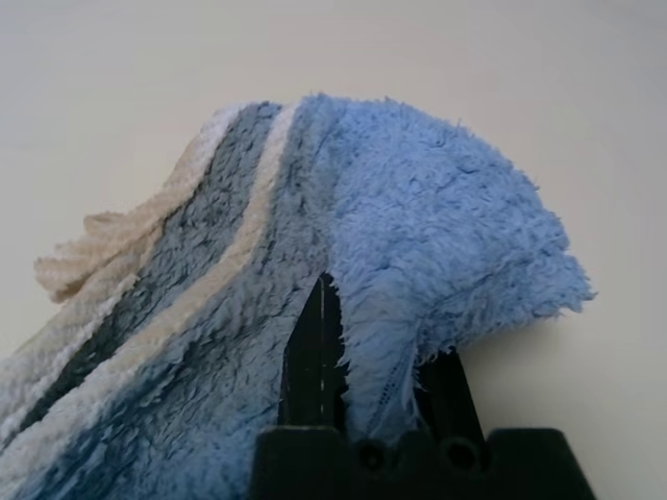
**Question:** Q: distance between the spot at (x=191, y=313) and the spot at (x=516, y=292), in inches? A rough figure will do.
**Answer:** ~3 inches.

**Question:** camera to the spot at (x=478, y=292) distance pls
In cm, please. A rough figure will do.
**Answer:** ~9 centimeters.

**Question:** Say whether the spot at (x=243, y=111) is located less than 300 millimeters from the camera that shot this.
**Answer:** Yes.

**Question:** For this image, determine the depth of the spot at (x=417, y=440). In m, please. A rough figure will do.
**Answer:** ~0.06 meters.

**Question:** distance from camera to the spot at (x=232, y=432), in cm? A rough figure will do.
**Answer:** ~9 centimeters.

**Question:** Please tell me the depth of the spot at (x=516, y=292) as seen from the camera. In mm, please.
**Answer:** ~91 millimeters.

